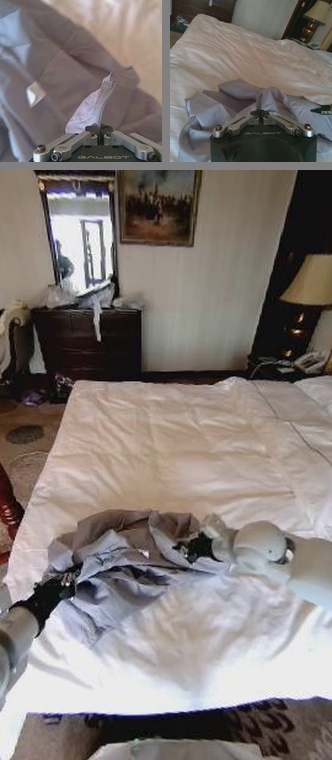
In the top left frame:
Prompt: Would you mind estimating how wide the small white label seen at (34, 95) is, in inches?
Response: Just about 1.0 in.

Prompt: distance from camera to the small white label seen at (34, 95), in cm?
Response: Looks like 27.4 cm.

